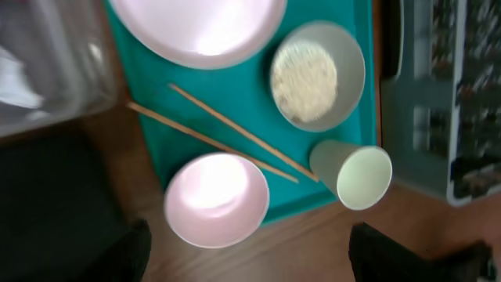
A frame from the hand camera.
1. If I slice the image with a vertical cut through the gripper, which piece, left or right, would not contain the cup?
Left
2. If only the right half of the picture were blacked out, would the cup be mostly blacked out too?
Yes
